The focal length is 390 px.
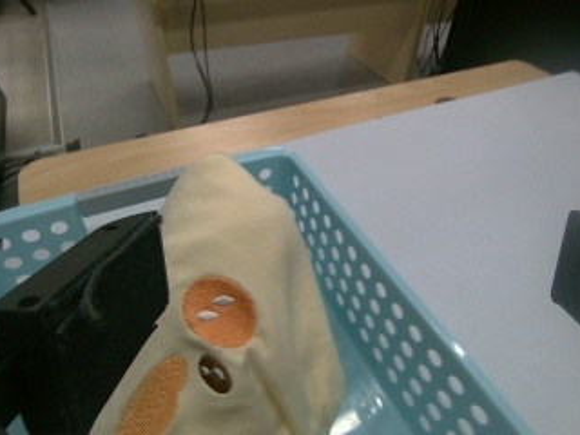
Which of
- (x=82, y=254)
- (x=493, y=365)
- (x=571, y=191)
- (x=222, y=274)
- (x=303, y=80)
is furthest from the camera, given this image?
(x=303, y=80)

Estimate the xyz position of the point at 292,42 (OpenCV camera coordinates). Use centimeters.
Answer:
(2.0, -109.1, 245.1)

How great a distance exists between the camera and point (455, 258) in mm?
328

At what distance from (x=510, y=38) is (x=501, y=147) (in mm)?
996

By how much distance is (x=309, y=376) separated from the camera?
0.590 feet

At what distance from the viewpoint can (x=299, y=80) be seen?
2.09 m

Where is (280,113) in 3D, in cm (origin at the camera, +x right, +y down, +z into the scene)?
(-1.2, -14.0, 53.2)

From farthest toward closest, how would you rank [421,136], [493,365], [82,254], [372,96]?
[372,96] → [421,136] → [493,365] → [82,254]

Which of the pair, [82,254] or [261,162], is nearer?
[82,254]

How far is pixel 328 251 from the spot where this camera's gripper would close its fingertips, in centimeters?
15.6

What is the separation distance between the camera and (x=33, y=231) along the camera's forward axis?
254mm

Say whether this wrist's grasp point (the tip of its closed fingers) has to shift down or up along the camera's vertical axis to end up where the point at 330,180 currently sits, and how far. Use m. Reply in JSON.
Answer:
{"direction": "up", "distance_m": 0.040}

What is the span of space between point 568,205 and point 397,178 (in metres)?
0.17

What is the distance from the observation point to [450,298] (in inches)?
11.74

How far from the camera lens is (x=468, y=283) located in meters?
0.31

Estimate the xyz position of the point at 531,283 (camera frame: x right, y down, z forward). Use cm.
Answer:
(19.9, 5.4, 30.9)

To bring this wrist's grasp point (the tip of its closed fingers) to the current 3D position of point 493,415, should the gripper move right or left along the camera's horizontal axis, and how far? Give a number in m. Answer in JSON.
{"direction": "right", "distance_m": 0.069}

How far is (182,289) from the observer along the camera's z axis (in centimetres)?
16.2

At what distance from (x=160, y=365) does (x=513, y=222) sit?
1.118 ft

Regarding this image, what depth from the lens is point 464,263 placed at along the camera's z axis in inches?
12.75

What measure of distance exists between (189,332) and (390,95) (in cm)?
52.2

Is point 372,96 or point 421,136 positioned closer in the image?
point 421,136

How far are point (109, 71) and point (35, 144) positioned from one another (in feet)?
2.22

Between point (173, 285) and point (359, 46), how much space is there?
7.916 feet

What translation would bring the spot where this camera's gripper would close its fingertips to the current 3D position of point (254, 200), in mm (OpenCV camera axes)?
(-34, -10, 73)

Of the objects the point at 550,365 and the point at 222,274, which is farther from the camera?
the point at 550,365

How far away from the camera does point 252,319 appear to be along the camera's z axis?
15.9cm
